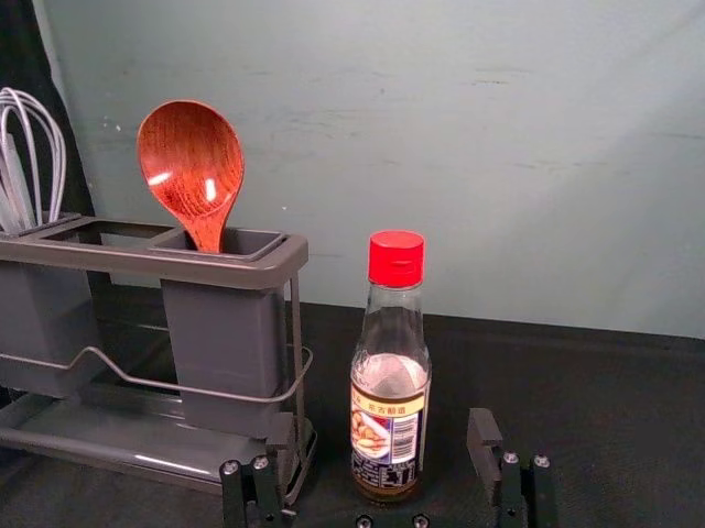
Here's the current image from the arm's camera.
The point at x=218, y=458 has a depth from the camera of 12 inches.
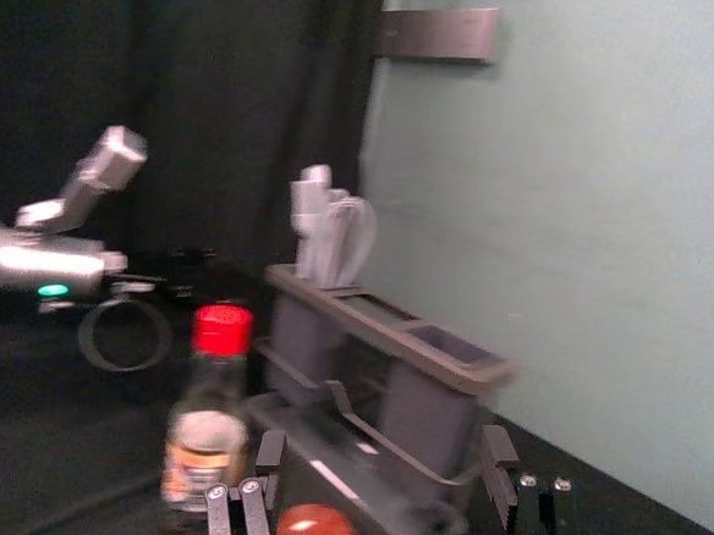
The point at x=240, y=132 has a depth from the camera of 37 inches.
